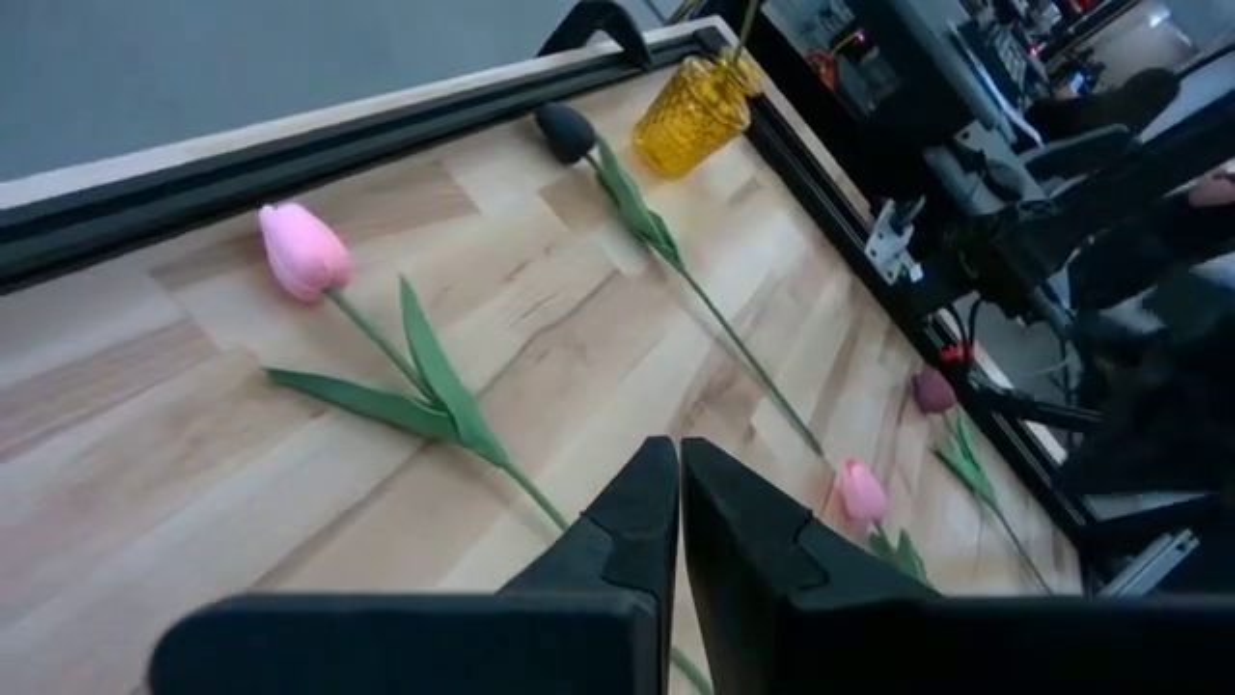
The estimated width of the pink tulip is 0.030 m.
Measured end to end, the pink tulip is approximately 0.044 m.
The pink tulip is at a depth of 0.266 m.
